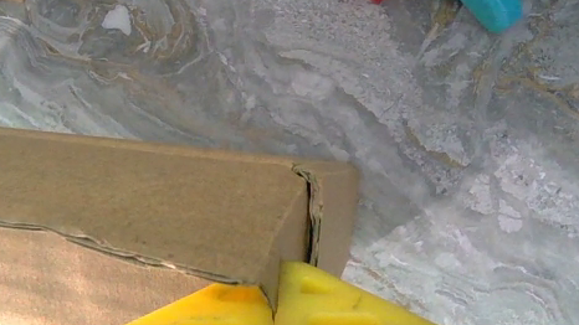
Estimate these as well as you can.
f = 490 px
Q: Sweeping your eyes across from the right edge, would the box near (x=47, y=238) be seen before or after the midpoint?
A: After
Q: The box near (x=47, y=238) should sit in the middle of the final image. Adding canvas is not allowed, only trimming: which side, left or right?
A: Right
